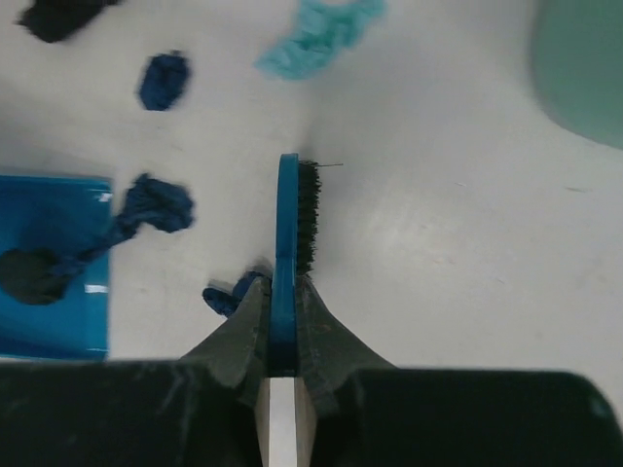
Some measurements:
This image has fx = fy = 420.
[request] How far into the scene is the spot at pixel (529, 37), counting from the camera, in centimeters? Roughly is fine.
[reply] 23
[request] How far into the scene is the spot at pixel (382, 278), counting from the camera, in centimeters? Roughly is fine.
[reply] 26
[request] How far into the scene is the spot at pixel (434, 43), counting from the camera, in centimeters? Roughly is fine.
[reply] 23
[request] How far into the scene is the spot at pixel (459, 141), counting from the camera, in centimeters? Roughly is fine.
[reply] 24
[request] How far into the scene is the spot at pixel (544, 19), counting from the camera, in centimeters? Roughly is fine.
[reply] 23
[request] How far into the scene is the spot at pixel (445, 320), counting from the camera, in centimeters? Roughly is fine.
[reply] 27
